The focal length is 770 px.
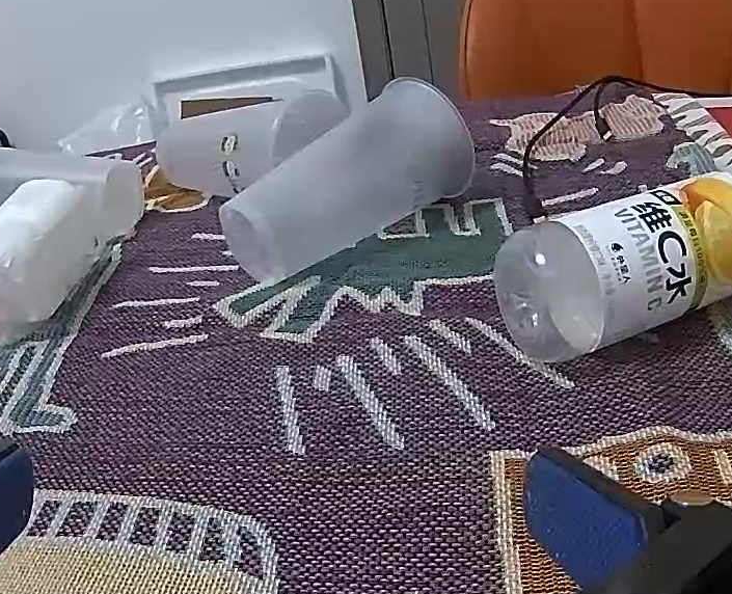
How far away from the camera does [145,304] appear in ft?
1.429

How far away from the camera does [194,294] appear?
0.441m

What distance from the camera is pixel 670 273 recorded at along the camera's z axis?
0.318 metres

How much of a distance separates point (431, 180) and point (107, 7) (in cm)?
158.2

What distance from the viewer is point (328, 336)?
15.19 inches

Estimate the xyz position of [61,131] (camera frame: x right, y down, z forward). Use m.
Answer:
(-0.796, -0.438, 1.907)

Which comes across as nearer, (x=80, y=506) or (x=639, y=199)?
(x=80, y=506)

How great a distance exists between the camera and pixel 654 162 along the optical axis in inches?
20.25

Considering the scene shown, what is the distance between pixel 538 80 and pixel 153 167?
44.9 cm

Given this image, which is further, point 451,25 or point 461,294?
point 451,25

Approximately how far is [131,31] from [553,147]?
1518 mm

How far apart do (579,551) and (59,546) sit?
0.760 feet

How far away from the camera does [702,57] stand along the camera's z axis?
0.856 m

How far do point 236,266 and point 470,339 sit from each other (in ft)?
0.552

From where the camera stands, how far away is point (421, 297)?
1.322 ft

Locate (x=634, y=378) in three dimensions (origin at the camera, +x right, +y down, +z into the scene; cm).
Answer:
(11.4, 3.5, 31.5)

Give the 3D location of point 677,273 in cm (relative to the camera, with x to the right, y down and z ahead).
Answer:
(13.6, -0.9, 31.9)

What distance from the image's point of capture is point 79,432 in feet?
1.124

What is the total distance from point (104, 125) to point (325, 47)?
1.841ft

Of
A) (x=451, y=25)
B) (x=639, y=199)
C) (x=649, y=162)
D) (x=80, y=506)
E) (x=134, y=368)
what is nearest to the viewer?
(x=80, y=506)

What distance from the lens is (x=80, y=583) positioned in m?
0.259

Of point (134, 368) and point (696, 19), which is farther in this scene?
point (696, 19)

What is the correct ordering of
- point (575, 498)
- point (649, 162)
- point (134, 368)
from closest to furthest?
point (575, 498)
point (134, 368)
point (649, 162)
